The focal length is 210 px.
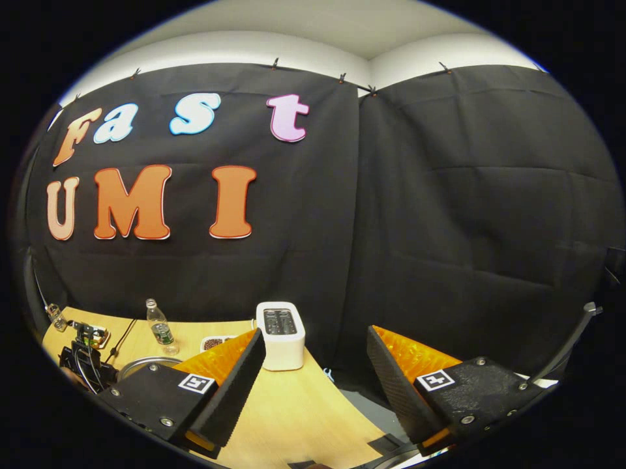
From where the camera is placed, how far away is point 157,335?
1.311 ft

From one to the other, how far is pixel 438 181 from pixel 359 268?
1.727ft

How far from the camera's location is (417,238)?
2.156 ft

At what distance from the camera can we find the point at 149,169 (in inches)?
21.16

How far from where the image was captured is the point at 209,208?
67.3 centimetres

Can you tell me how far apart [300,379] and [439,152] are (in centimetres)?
91.5

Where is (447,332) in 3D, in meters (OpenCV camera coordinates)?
(0.433, 0.356, 0.498)

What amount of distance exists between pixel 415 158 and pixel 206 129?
787 mm

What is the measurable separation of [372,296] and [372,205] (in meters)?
0.439

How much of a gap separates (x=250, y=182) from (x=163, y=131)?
0.438 meters

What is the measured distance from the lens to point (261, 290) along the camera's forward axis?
852 mm

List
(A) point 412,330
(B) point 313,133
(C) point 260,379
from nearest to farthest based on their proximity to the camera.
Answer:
(C) point 260,379 → (A) point 412,330 → (B) point 313,133

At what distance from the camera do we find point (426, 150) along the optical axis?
61.8cm

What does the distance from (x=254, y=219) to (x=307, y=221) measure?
214 mm

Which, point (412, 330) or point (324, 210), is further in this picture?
point (324, 210)

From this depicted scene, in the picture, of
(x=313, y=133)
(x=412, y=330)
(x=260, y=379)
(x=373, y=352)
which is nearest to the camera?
(x=373, y=352)

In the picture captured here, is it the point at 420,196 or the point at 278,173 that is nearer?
the point at 420,196

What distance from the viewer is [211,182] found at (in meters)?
0.653

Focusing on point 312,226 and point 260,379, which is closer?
point 260,379

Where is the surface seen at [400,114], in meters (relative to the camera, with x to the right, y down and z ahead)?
(0.381, -0.599, 0.708)

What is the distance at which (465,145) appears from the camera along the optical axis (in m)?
0.476

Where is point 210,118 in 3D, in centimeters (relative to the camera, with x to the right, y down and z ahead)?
(-38.8, -50.4, 60.2)

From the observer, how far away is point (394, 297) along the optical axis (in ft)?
2.346
